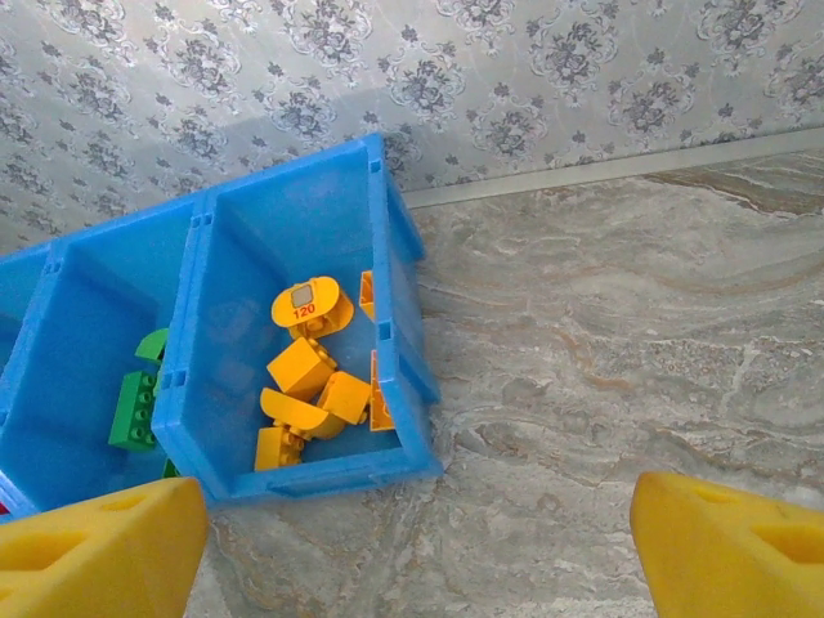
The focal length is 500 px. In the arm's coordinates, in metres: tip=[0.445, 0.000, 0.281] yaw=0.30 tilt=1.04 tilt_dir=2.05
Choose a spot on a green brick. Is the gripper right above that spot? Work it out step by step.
Green brick: at (130, 434)
Spot straight below the gripper: (547, 589)
Gap right in the image: about -0.322 m
Gap up in the image: about 0.123 m
Image right, in the arm's axes = (cos(yaw), sin(yaw)) = (cos(0.30), sin(0.30)) = (0.955, 0.296)
Image up, in the arm's axes = (-sin(yaw), cos(yaw)) = (-0.296, 0.955)
Move = gap right * image right + gap up * image up = -0.322 * (0.955, 0.296) + 0.123 * (-0.296, 0.955) = (-0.344, 0.022) m
New position = tip + move = (0.445, 0.000) + (-0.344, 0.022) = (0.101, 0.022) m
Length of the move = sqrt((-0.344)^2 + 0.022^2) = 0.345 m
Lined up (within 0.02 m)? 0.345 >= 0.02, so no
